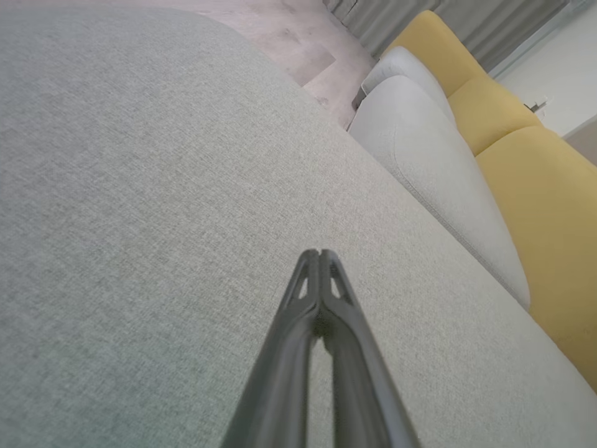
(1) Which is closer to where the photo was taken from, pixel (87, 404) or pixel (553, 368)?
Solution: Going with pixel (87, 404).
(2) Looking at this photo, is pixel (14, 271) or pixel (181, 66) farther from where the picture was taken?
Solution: Pixel (181, 66), I'd say.
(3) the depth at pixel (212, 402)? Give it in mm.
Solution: Roughly 133 millimetres.
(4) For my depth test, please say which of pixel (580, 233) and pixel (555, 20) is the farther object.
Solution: Pixel (555, 20) is further away.
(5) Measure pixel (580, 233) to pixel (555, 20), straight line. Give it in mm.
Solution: Around 3163 millimetres.
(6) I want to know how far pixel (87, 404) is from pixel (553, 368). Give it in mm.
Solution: I'd say 541 millimetres.
